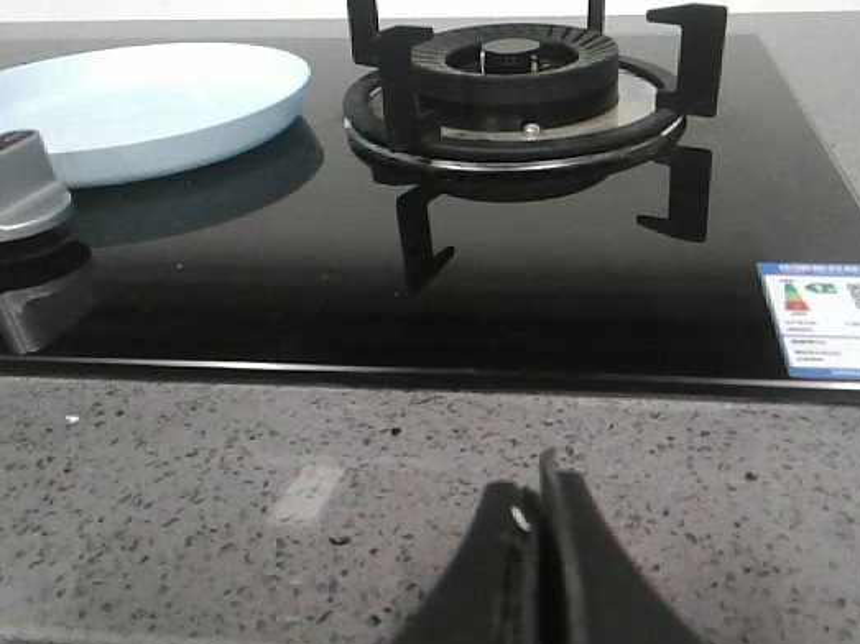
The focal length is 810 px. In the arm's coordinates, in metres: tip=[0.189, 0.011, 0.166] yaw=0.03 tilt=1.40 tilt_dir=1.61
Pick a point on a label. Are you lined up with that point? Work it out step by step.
Label: at (855, 319)
Spot straight below the gripper: below the picture
Error right in the picture ≈ 0.094 m
Error up in the picture ≈ 0.126 m
Picture right, in the arm's axes = (cos(yaw), sin(yaw)) = (cos(0.03), sin(0.03)) = (1.000, 0.030)
Picture up, in the arm's axes = (-sin(yaw), cos(yaw)) = (-0.030, 1.000)
Move = error right × picture right + error up × picture up = 0.094 × (1.000, 0.030) + 0.126 × (-0.030, 1.000) = (0.090, 0.129) m
Goal = tip + move = (0.189, 0.011) + (0.090, 0.129) = (0.279, 0.140) m
Length of the move = √(0.090² + 0.129²) = 0.157 m
Lined up (within 0.02 m)? 0.157 ≥ 0.02, so no
